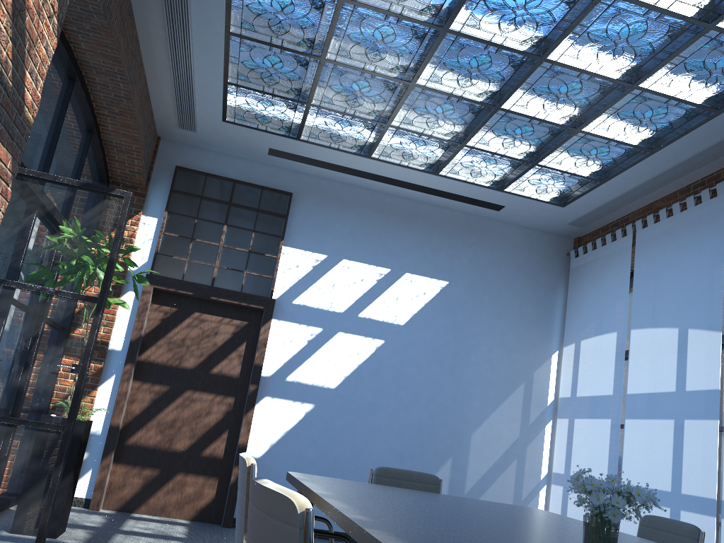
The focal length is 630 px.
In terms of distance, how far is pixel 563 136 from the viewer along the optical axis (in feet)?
18.6

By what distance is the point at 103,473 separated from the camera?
623 centimetres

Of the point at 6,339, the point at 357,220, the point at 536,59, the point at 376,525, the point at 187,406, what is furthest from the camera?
the point at 357,220

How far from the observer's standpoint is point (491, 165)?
645 centimetres

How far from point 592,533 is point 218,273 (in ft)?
17.7

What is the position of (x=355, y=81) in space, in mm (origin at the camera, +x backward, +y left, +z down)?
(-5342, 51, -1832)

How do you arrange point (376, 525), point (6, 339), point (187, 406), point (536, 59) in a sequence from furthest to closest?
point (187, 406)
point (536, 59)
point (6, 339)
point (376, 525)

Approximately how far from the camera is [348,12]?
4489 mm

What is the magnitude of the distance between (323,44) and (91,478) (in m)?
4.70

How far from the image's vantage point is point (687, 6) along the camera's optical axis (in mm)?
3928

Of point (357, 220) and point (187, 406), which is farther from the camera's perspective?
point (357, 220)

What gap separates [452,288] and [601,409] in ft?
7.04

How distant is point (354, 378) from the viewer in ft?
23.2

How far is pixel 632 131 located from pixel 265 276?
395 centimetres

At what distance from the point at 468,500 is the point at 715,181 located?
3909mm

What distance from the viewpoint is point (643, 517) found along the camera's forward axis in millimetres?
3760

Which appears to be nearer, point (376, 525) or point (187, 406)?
point (376, 525)

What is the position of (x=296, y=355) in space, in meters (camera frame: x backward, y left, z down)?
(-6.97, 0.73, 0.66)

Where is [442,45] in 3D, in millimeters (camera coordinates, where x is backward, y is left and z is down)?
(-4684, -605, -1876)

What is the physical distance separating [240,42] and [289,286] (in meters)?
2.83

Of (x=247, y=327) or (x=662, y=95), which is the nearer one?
(x=662, y=95)

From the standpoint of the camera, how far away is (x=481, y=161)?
252 inches

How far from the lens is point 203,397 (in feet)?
22.0
